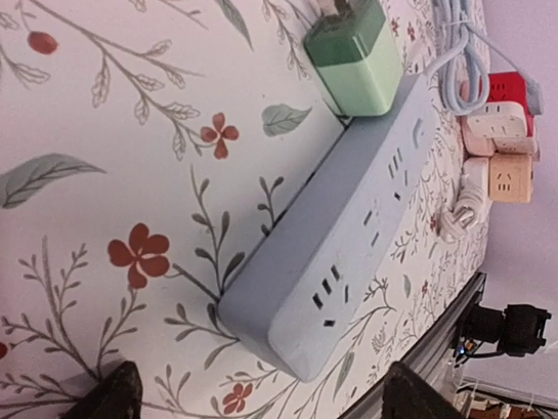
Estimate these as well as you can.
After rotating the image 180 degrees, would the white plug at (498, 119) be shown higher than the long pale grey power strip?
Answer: No
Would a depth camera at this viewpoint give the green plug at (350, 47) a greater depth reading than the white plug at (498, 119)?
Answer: No
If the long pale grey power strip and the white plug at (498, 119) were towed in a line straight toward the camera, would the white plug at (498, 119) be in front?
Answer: No
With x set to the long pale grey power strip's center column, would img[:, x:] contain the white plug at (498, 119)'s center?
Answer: Yes
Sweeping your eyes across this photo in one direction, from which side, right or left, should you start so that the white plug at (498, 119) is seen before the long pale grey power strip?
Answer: Right
